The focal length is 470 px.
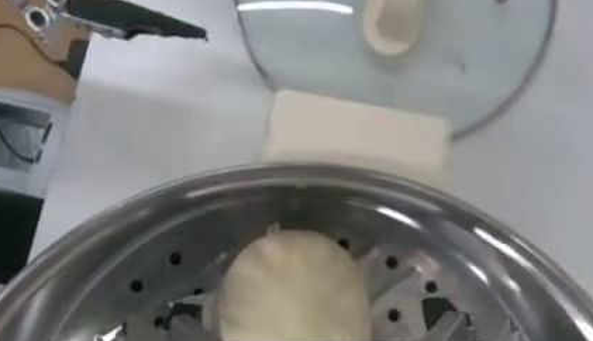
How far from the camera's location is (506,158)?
0.396 meters

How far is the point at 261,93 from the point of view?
404 millimetres

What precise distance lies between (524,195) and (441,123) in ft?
0.779

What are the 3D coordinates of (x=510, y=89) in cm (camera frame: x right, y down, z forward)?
(18.1, -6.8, 39.7)

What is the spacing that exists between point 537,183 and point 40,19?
0.376 metres

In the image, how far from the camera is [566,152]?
1.304ft

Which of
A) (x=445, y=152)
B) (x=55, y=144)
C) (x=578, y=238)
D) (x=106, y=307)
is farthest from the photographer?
(x=55, y=144)

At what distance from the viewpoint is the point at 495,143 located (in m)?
0.397

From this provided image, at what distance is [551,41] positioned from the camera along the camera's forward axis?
0.408 m

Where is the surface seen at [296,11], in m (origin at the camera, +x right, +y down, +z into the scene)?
(0.000, -0.137, 0.411)

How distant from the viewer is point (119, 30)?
207mm

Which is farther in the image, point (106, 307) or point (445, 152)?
point (106, 307)

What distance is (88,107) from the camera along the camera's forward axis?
1.323 ft

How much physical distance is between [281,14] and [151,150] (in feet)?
0.532

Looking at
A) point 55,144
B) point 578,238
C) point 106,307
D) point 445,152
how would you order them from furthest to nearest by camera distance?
point 55,144
point 578,238
point 106,307
point 445,152

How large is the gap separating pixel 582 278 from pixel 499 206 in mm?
90

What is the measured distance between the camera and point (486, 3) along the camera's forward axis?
0.410 m

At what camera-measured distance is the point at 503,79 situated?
1.311 ft

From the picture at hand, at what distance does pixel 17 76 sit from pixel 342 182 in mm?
1198

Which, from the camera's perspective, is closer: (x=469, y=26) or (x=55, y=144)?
(x=469, y=26)

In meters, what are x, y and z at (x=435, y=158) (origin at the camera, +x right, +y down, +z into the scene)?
(0.057, -0.005, 0.192)

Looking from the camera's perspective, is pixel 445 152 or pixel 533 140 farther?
pixel 533 140

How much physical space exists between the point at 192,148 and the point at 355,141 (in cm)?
23.2
